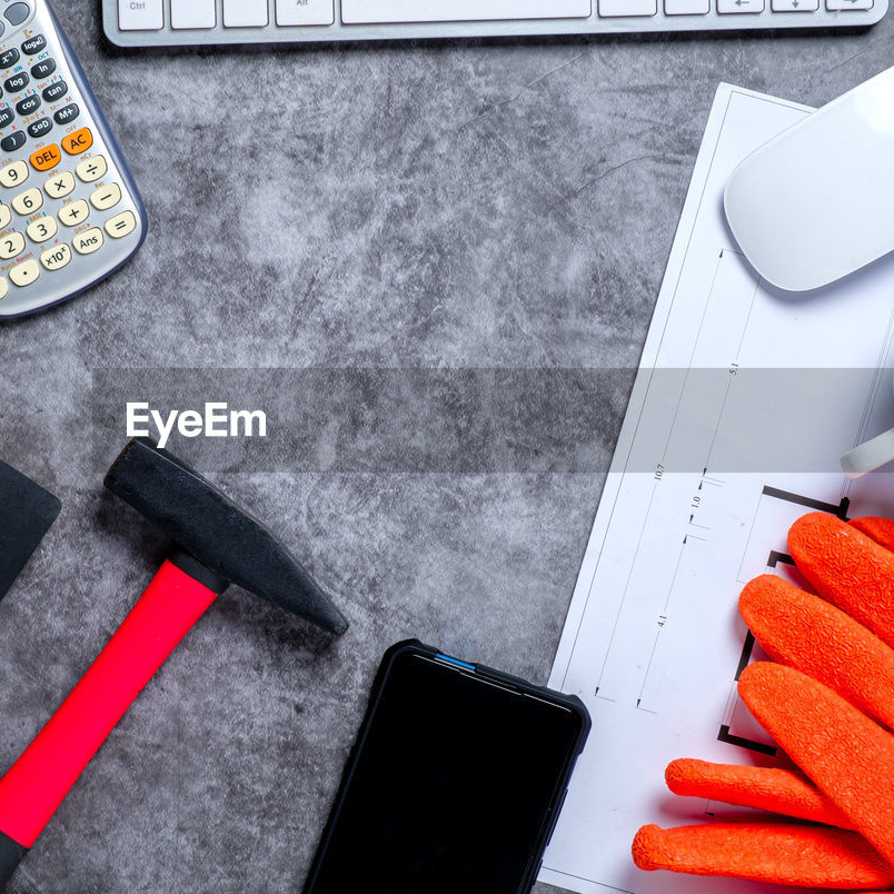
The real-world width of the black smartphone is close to 9.0 centimetres.
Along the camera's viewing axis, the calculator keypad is 38.4 centimetres out.
